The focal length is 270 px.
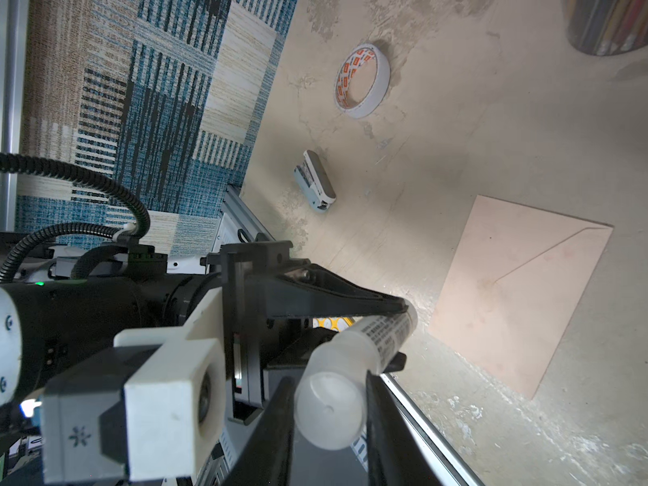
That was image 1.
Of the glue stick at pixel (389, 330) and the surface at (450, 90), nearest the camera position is the glue stick at pixel (389, 330).
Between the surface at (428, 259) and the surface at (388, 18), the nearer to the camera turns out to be the surface at (428, 259).
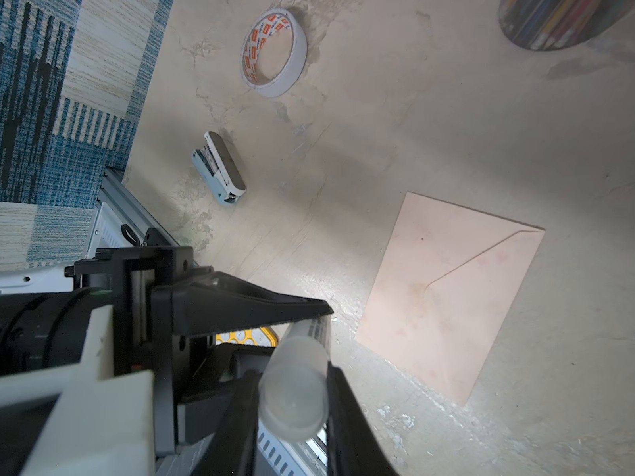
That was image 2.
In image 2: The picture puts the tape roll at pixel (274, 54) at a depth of 350 millimetres.
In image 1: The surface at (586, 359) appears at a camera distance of 228 millimetres.
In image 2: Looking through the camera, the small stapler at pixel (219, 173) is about 361 millimetres away.
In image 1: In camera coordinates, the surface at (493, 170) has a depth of 285 millimetres.
